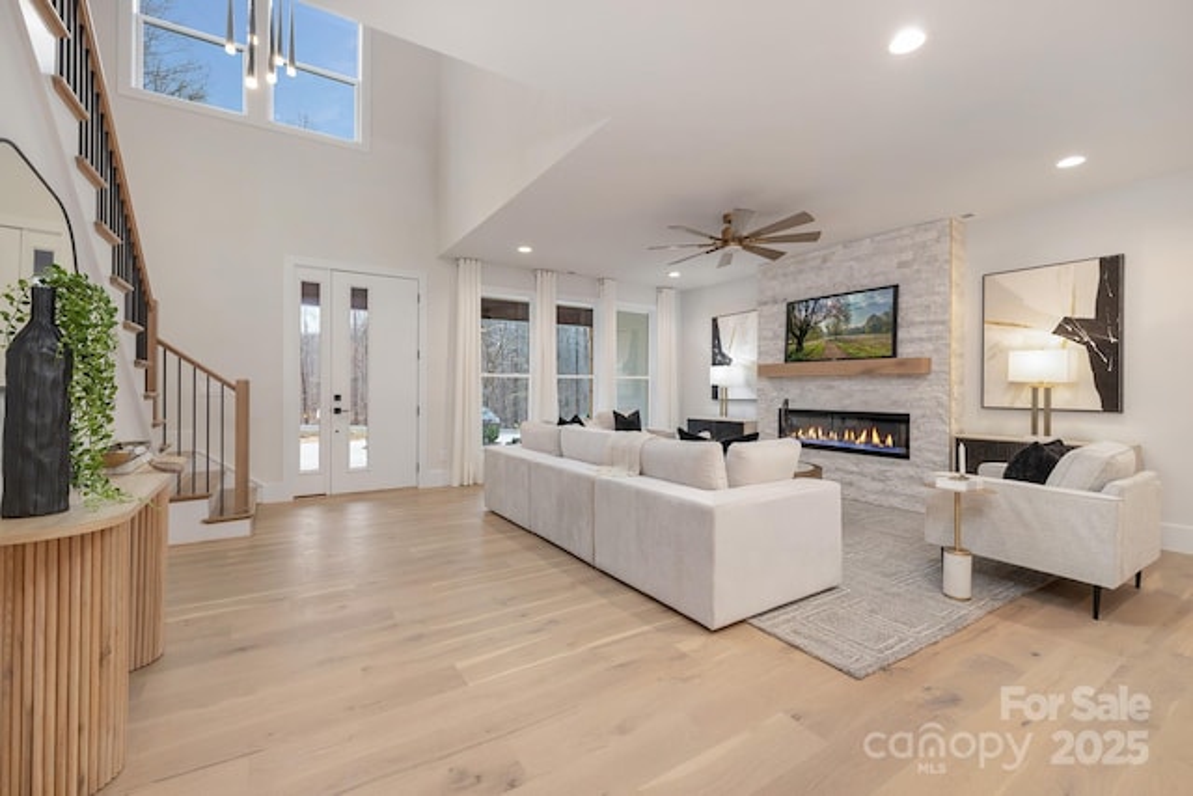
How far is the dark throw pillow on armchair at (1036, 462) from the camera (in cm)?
303.5
